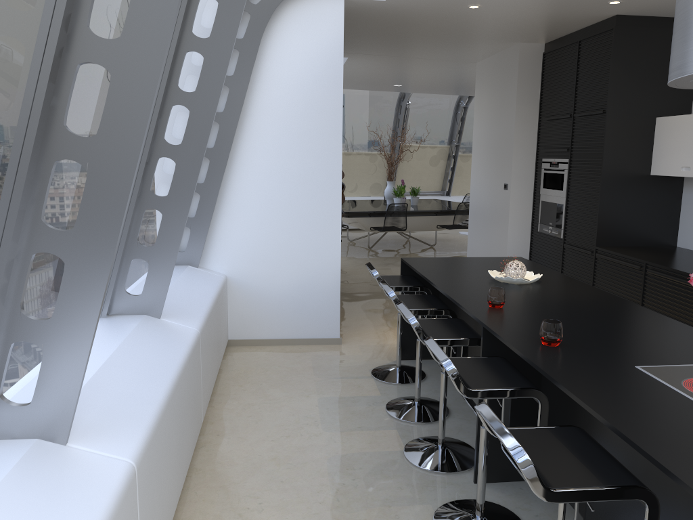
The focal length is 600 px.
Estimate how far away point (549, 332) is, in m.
2.565
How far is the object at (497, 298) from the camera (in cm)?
325.4
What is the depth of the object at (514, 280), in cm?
398.8
